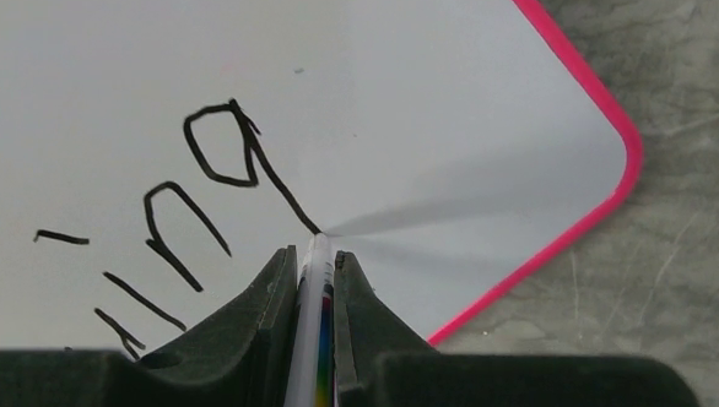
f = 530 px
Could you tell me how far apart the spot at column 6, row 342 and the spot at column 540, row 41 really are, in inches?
Estimated: 9.8 in.
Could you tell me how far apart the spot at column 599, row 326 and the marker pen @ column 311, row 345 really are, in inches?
Estimated: 6.4 in.
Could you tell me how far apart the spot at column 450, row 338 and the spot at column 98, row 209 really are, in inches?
Estimated: 6.4 in.
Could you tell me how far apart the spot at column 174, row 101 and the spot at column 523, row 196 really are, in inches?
Estimated: 5.0 in.
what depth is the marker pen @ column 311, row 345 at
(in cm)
10.4 cm, roughly.
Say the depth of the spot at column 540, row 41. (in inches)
It's 6.6 in away.
